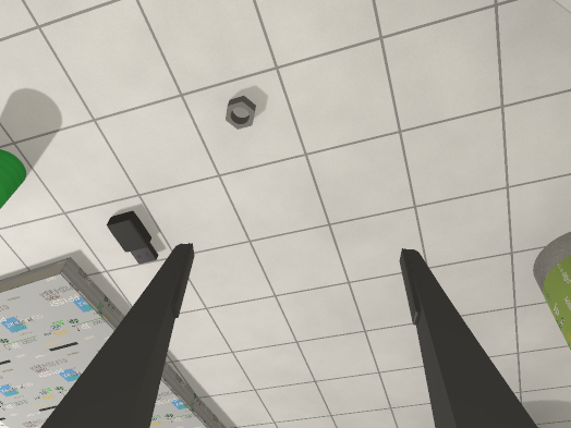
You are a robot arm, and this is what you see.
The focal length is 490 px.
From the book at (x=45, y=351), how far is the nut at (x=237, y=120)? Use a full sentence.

In the real scene, the book at (x=45, y=351) and the nut at (x=237, y=120) are separated by 0.221 metres, point to point.

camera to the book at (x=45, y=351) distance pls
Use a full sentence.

The book at (x=45, y=351) sits 0.335 metres from the camera.

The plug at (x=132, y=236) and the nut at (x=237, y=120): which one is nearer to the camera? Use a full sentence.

Of the plug at (x=132, y=236) and the nut at (x=237, y=120), nearest the camera position is the nut.

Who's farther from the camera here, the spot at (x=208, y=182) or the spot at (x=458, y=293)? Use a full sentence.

Comparing the spot at (x=208, y=182) with the spot at (x=458, y=293), the object at greater depth is the spot at (x=458, y=293).

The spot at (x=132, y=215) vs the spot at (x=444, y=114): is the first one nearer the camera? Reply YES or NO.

NO

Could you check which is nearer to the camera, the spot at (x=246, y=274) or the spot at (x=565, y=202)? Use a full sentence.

Of the spot at (x=246, y=274) and the spot at (x=565, y=202), the shallower in depth is the spot at (x=565, y=202).

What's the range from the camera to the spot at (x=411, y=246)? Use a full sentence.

The range from the camera to the spot at (x=411, y=246) is 0.281 metres.

